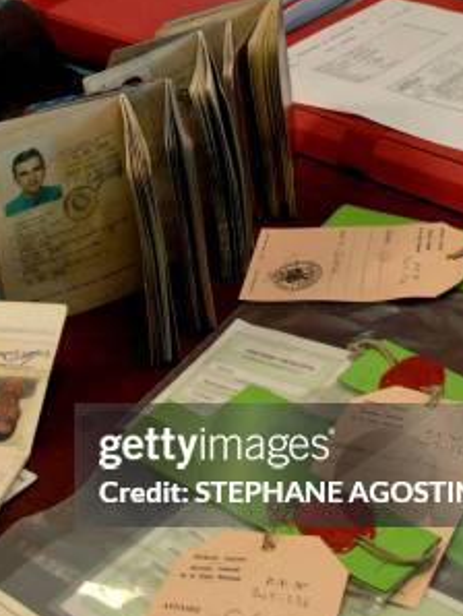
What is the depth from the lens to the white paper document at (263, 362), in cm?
76.3
